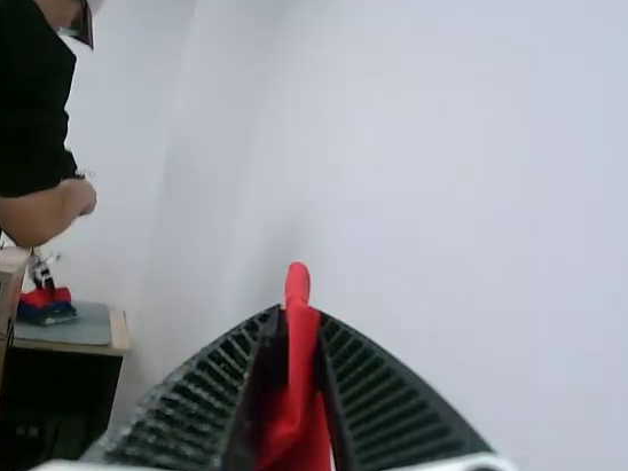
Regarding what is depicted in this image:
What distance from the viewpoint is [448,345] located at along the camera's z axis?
52.1 cm

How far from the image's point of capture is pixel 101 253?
157.0 cm

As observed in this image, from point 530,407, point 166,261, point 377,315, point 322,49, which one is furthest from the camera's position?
point 166,261

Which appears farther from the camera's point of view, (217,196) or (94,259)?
(94,259)

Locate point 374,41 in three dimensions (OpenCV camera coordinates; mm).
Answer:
(89, -285, 764)

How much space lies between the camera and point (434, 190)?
58.6 centimetres

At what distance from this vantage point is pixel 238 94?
1.147 metres

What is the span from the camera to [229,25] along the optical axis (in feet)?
4.122

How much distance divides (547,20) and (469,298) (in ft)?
0.909

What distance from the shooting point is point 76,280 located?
1.575m

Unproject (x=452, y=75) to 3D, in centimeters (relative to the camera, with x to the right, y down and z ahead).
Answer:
(16.0, -18.6, 60.0)

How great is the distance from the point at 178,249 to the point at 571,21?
1.017 m

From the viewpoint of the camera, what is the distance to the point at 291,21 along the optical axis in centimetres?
100.4

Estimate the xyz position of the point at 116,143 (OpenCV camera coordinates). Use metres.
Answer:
(-0.594, -0.276, 1.577)

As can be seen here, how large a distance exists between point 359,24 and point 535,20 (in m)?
0.354

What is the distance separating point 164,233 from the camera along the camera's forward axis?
136.9cm

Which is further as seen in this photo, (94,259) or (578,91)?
(94,259)

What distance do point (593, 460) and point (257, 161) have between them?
783mm

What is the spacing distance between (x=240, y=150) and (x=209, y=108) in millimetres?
245

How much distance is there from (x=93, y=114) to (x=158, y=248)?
522mm

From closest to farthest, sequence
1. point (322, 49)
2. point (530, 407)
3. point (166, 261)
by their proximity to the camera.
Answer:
point (530, 407), point (322, 49), point (166, 261)

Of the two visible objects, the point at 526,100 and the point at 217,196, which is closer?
the point at 526,100

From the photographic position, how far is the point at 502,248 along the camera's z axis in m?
0.484
